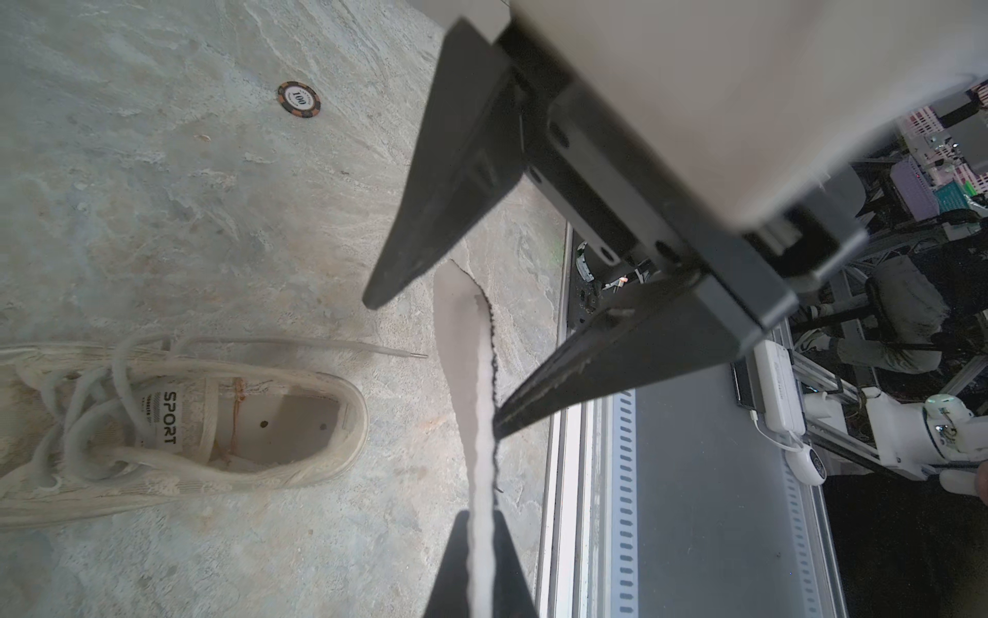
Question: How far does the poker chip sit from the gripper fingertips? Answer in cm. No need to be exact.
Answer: 42

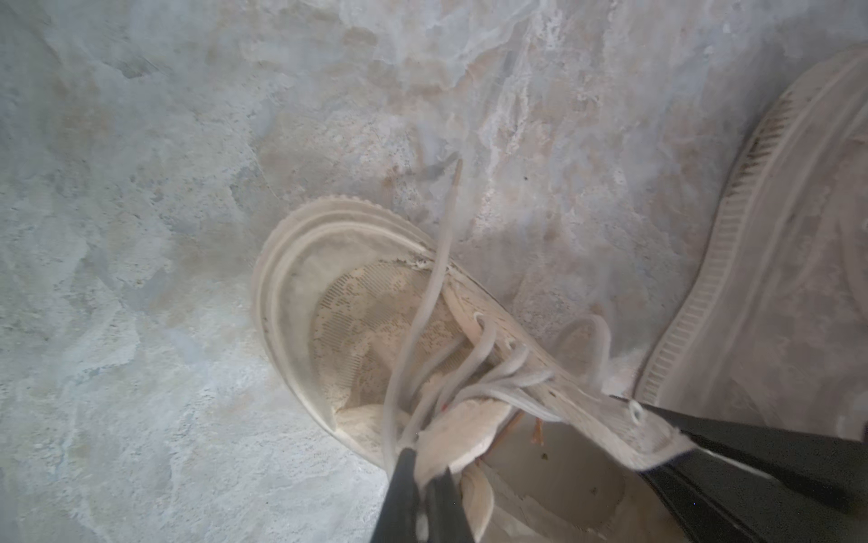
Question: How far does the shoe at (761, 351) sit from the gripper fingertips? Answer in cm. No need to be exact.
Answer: 19

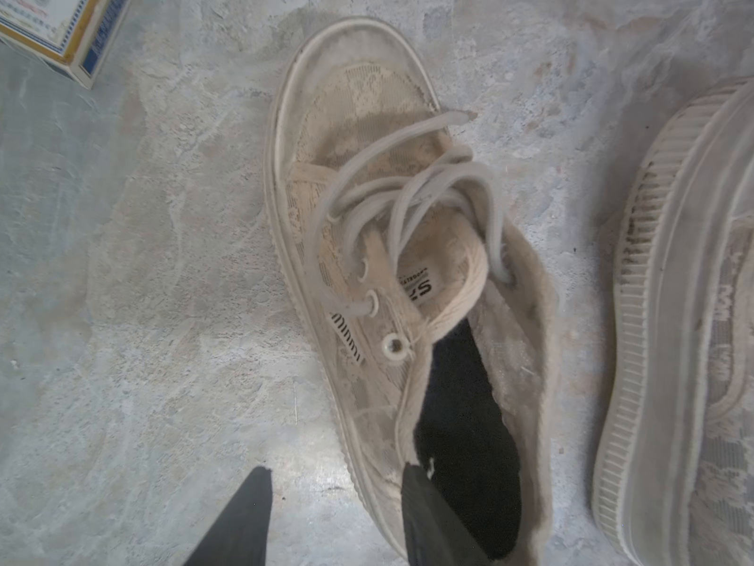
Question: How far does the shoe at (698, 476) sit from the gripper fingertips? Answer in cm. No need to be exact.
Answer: 21

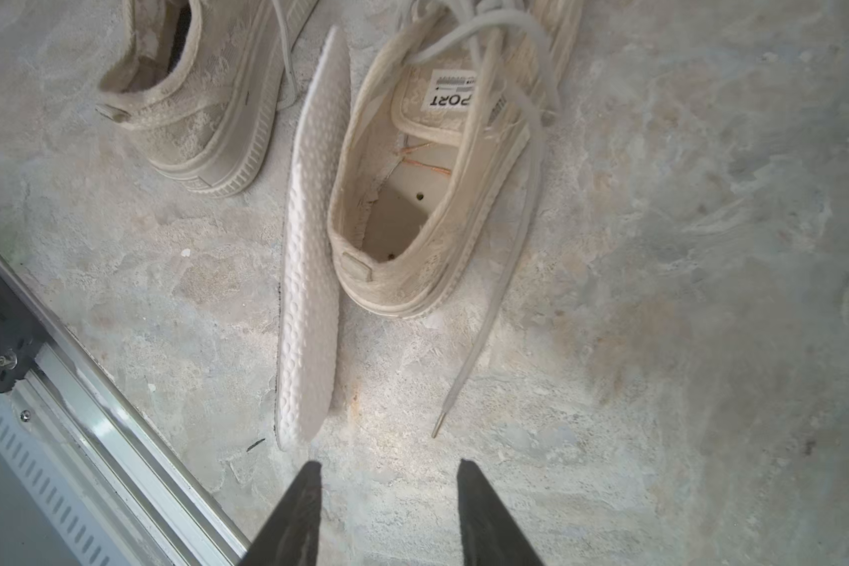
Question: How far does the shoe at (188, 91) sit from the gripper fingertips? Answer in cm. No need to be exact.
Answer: 22

